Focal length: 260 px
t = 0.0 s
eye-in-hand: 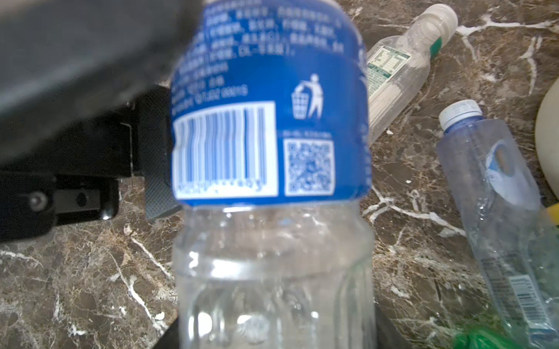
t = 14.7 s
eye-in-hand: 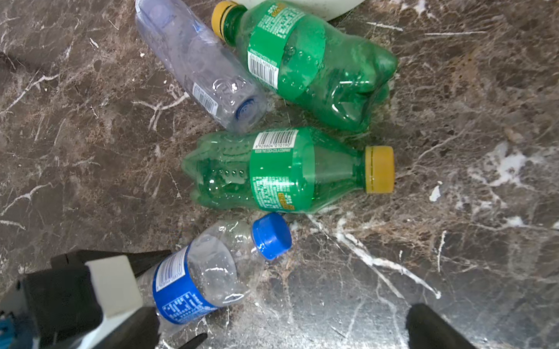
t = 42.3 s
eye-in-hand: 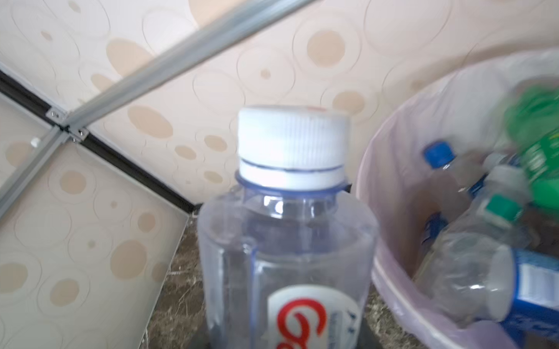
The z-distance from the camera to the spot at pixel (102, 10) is 40.8 centimeters.
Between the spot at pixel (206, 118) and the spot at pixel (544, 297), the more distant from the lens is the spot at pixel (206, 118).
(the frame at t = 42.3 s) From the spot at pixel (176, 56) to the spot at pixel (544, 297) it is 50.2 centimeters.
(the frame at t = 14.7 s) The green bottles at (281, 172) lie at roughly 17.0 centimeters from the camera.
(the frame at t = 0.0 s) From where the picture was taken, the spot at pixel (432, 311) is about 22.3 centimeters away.
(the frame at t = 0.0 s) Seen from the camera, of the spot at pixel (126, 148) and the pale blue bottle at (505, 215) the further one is the pale blue bottle at (505, 215).
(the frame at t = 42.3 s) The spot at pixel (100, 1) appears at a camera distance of 39.6 centimeters.
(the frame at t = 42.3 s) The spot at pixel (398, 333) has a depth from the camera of 42.4 centimeters.
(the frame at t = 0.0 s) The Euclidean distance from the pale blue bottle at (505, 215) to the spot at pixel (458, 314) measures 9.0 centimeters.
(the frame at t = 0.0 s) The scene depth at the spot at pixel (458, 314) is 21.7 centimeters.
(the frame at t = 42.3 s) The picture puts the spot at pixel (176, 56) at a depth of 42.2 centimeters.
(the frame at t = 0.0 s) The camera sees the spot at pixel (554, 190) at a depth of 22.0 centimeters.
